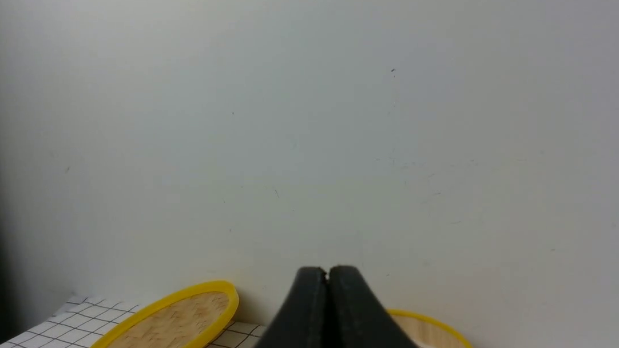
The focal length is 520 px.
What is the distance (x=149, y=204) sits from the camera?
900mm

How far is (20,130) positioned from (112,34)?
0.34 m

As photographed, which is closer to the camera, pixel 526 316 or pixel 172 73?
pixel 526 316

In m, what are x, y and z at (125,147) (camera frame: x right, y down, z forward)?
(-0.314, -0.045, 0.887)

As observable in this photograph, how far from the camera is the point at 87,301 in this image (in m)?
1.07

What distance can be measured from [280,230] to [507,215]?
1.062 ft

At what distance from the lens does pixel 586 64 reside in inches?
20.98

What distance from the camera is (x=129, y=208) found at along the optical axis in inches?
36.54

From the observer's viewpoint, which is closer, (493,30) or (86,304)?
(493,30)

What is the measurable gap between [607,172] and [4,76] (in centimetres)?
100.9

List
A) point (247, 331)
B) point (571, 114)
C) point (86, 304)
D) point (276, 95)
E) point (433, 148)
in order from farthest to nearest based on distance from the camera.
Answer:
point (86, 304) > point (247, 331) > point (276, 95) > point (433, 148) > point (571, 114)

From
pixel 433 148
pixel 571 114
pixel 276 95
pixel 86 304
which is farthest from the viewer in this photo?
pixel 86 304

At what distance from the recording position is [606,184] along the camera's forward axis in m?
0.56

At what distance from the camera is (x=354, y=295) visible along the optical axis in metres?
0.10

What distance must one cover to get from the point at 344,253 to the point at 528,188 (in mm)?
262

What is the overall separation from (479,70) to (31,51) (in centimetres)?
77.6

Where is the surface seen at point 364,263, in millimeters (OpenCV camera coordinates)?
(77, 124, 723)

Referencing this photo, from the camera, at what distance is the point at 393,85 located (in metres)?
0.63

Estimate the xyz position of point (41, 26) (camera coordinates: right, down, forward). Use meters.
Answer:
(-0.462, -0.256, 0.899)

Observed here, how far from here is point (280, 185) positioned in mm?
754

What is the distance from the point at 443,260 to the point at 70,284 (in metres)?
0.80

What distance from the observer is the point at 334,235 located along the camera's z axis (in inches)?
28.86

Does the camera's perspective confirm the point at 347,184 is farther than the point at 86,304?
No
